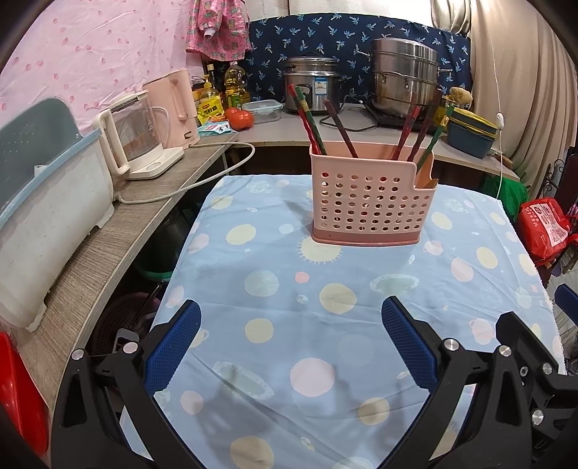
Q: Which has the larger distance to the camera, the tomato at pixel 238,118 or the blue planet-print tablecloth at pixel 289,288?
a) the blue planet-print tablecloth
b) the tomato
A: b
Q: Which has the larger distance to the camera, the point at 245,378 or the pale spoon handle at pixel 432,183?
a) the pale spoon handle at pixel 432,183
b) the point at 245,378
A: a
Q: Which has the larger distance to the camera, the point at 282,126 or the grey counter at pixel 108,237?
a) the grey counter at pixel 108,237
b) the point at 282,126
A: b
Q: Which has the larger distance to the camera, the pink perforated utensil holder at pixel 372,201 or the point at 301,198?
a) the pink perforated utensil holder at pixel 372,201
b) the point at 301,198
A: b
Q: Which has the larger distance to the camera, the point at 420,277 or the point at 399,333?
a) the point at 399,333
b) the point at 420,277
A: b
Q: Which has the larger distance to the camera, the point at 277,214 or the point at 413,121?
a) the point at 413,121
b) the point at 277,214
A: b
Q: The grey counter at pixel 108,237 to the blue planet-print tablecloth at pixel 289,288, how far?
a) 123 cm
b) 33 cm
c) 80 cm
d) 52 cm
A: b
